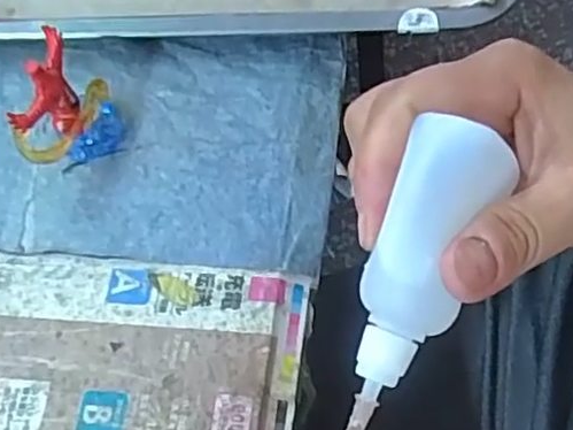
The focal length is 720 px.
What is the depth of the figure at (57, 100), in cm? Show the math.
Edges: (51, 27), (51, 164)
Real size ≈ 6.4 cm
Size in the image = 164 - 27 = 137 px
Distance from the camera = focal length · real size / size in the image = 720 · 6.4 / 137 = 33.6 cm
